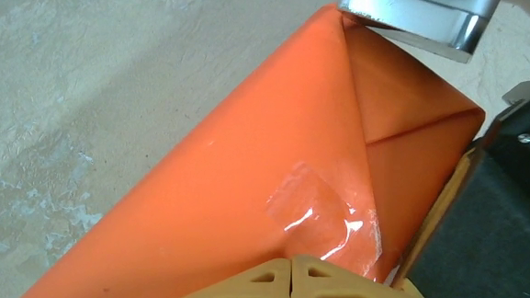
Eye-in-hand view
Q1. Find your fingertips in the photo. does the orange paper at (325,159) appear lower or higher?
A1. Higher.

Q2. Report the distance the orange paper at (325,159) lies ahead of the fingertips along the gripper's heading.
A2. Approximately 1.9cm.

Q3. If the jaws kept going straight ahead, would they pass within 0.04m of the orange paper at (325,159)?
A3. Yes.

